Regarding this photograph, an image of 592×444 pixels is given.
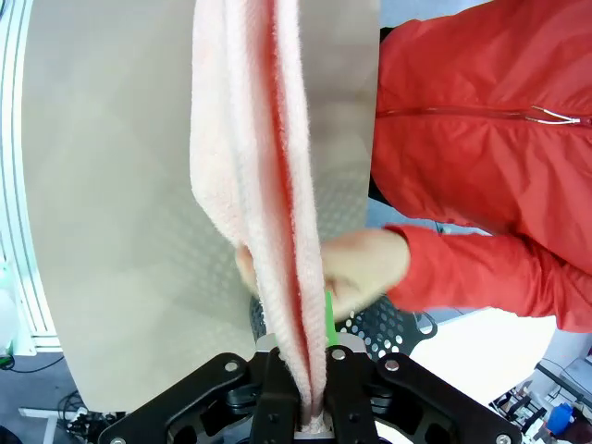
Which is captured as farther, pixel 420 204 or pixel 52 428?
pixel 52 428

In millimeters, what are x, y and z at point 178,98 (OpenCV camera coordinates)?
(-177, -193, 453)

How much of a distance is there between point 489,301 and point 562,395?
5.862 meters

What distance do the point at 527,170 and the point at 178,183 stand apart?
493 millimetres

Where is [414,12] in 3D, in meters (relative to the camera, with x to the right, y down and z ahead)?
(0.629, -1.151, 1.450)

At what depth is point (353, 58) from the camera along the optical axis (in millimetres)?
528

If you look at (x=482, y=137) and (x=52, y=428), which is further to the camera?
(x=52, y=428)

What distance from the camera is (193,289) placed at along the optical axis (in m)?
0.553

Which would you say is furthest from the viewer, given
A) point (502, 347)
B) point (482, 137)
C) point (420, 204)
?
point (502, 347)

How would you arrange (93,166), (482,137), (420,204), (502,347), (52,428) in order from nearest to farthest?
(482,137) → (93,166) → (420,204) → (502,347) → (52,428)

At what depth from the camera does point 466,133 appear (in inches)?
15.98

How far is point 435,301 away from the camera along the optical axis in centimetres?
34.3

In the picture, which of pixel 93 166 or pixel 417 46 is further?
pixel 417 46

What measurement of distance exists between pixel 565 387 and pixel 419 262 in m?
1.818

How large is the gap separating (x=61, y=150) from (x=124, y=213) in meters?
0.144

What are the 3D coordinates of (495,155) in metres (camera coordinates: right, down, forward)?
(0.258, -0.094, 0.376)

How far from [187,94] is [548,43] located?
0.502 meters

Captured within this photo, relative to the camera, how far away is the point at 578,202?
28.8 centimetres

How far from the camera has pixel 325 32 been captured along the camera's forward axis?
1.628ft

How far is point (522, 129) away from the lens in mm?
334

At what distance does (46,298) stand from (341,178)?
57.2 cm

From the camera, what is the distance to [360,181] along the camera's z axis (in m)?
0.607

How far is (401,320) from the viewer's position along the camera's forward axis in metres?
0.505
